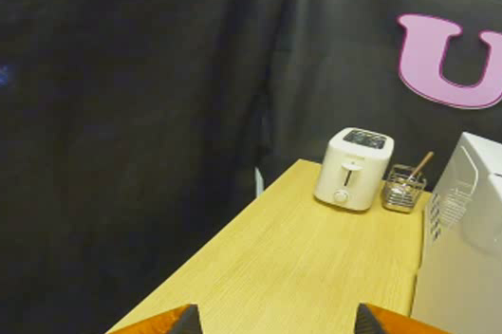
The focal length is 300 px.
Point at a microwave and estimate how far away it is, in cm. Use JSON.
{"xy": [499, 231], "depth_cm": 25.3}
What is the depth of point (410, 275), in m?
0.492
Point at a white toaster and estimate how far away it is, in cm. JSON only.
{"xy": [353, 169], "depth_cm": 59.1}
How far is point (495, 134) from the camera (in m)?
0.622
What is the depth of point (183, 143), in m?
0.611
